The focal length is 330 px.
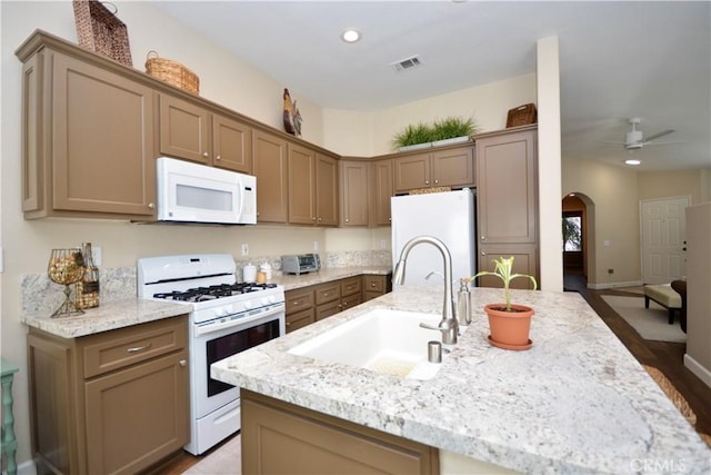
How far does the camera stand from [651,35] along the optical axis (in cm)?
278

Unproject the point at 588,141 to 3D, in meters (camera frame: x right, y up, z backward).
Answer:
(4.16, 1.71, -5.81)

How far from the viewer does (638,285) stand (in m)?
7.63

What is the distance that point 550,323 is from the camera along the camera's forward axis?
1.23 meters

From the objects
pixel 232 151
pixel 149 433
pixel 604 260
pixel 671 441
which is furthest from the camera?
pixel 604 260

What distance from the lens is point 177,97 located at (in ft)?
7.07

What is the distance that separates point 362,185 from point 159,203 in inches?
95.5

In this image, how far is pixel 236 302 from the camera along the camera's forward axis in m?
2.04

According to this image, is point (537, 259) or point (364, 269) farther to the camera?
point (364, 269)

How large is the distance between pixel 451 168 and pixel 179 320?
9.38 ft

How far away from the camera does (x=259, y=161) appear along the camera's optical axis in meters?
2.79

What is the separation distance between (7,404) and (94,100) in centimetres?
154

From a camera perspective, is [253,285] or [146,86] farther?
[253,285]

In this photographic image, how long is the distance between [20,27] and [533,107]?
3809mm

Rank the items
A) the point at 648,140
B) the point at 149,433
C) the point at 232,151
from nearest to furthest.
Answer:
the point at 149,433, the point at 232,151, the point at 648,140

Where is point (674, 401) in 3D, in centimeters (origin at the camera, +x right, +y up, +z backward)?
(104, -53, -106)

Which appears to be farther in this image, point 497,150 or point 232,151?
point 497,150

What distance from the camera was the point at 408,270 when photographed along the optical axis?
10.6ft

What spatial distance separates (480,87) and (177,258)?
3.54 m

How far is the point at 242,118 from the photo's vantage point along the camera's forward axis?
8.54 ft

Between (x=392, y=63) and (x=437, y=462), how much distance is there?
3.39 m

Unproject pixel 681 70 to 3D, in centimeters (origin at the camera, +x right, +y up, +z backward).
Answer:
(337, 172, -336)

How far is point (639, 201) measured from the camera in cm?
776
